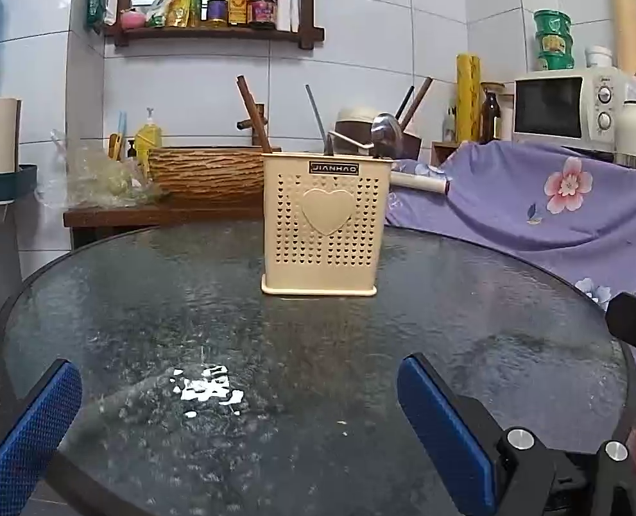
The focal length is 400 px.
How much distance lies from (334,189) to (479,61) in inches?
51.64

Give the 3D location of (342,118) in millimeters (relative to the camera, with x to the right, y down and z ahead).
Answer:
(94, -469, 1280)

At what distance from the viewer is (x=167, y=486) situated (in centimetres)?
17.1

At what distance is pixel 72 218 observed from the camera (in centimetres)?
82.4

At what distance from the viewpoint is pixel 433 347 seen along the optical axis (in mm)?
346

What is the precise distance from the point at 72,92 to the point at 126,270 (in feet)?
2.287

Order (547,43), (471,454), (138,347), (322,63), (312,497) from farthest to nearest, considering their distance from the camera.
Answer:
(322,63), (547,43), (138,347), (312,497), (471,454)

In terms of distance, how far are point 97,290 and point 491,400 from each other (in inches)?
16.51

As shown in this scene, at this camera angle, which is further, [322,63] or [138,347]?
[322,63]

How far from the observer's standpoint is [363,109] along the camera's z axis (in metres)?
1.250

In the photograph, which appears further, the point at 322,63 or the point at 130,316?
the point at 322,63

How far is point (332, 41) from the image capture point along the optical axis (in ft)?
4.365

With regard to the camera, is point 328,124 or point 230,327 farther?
point 328,124

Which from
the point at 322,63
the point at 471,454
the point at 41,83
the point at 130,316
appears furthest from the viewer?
the point at 322,63

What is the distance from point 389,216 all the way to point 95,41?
1056 millimetres

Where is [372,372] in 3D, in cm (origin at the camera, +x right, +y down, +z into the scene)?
(4.5, 9.0, 30.3)

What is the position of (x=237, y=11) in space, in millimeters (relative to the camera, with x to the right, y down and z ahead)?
(-237, -835, 1124)

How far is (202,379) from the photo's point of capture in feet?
0.895

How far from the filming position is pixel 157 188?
3.161 ft

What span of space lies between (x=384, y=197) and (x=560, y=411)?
0.280m

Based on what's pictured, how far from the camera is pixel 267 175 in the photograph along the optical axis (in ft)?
1.312

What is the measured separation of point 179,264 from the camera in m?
0.515

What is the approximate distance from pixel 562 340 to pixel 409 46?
4.654ft
